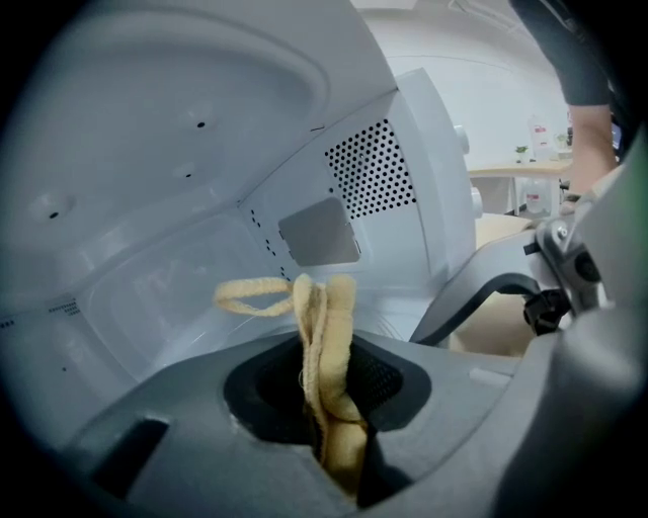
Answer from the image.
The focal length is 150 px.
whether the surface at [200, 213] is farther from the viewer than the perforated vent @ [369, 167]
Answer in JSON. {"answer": true}
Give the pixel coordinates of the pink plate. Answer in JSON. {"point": null}
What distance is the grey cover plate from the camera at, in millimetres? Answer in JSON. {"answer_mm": 163}
